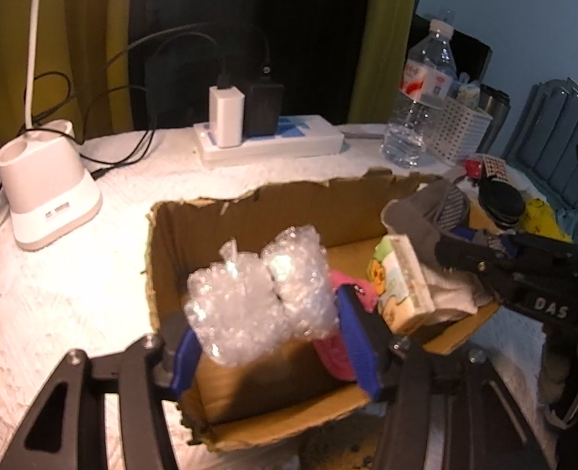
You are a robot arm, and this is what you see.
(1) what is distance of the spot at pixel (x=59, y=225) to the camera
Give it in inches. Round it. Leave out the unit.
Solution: 7
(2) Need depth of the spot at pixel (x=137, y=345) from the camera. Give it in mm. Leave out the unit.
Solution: 72
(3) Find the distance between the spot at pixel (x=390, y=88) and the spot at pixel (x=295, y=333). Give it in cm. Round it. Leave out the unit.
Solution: 110
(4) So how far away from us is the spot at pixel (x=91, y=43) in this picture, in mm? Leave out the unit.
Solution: 251
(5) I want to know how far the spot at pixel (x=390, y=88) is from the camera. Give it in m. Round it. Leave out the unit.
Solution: 0.91
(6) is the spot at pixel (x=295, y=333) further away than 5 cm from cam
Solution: Yes.
